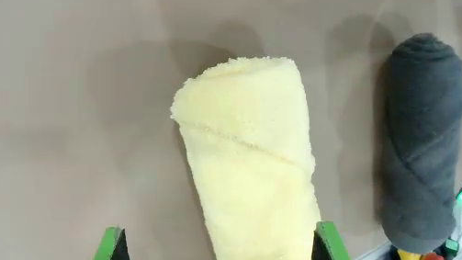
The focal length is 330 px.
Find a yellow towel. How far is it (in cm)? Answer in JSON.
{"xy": [248, 181], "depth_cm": 18.6}
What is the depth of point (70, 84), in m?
0.199
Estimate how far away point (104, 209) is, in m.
0.225
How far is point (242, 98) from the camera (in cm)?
17.3
